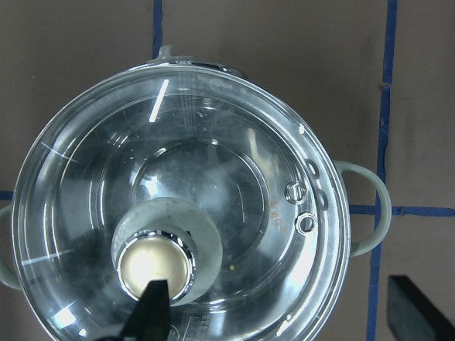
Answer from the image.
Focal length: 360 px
Prompt: Sideways and up-down adjustment to point the claw at the lid?
Response: left: 0.079 m, then up: 0.022 m

Prompt: Distance the end effector must still advance to draw level with the lid?
Response: 0.170 m

